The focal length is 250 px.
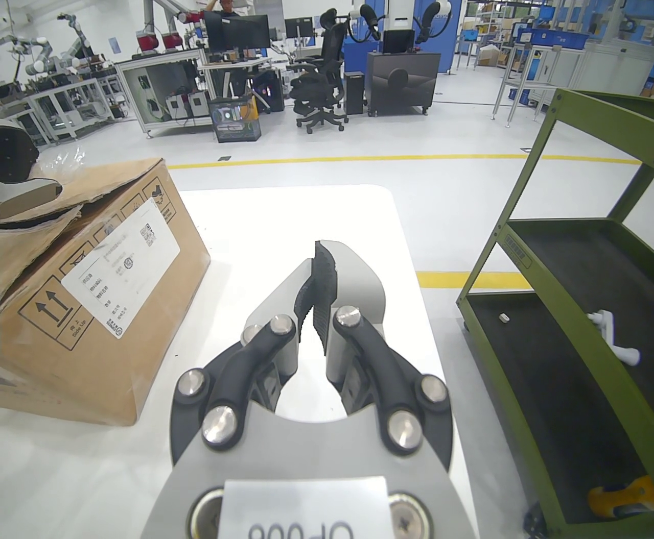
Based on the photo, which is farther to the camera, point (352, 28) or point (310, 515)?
point (352, 28)

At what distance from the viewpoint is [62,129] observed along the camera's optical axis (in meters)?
3.399

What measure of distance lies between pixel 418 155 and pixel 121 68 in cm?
341.6

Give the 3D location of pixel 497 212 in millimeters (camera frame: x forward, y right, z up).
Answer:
(1443, 1103, 303)

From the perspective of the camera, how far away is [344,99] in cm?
289.6

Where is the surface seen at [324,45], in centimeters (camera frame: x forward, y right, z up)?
(235.4, 7.2, 218.3)

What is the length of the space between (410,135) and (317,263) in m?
2.824

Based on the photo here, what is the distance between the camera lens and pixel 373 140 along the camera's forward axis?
7.880 feet

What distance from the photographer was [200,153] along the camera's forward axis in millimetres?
2520

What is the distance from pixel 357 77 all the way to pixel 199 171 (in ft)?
7.039

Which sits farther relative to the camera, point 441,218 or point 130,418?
point 441,218

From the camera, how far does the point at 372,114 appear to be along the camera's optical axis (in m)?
2.935

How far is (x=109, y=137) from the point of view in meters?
3.365

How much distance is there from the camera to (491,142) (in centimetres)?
221.1

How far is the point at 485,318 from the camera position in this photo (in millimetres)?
799

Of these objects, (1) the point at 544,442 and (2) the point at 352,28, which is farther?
(2) the point at 352,28

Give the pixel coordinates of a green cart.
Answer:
(536, 254)

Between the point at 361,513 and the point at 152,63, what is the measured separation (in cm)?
388.1
